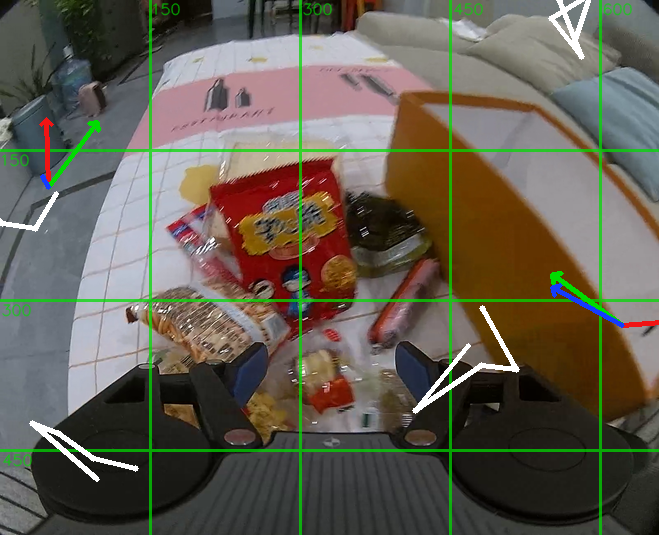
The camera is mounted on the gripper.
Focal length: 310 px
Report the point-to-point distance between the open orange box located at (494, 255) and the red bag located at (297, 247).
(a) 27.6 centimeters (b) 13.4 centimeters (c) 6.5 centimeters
b

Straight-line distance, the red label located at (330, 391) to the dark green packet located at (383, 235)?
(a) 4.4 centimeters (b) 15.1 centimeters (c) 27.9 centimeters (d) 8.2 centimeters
b

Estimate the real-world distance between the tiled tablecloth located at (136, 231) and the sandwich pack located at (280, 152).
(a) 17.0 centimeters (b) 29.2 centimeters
a

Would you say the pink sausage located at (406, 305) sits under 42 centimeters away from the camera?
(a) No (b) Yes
b

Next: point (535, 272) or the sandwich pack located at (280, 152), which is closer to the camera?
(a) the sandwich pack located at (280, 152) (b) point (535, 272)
b

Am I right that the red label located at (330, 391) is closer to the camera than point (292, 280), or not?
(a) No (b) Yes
b

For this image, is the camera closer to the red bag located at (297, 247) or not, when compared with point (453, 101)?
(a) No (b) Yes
b

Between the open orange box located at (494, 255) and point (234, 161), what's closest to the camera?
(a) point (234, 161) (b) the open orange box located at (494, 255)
b

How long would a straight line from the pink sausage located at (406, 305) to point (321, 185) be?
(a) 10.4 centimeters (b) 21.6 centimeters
a

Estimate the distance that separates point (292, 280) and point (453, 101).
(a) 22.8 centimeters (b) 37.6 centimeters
a

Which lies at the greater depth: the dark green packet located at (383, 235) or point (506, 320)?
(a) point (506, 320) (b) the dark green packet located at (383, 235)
b

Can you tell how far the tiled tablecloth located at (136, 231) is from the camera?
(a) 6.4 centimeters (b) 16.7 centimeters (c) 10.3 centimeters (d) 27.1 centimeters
d

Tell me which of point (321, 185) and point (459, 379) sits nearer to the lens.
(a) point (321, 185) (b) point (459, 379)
b

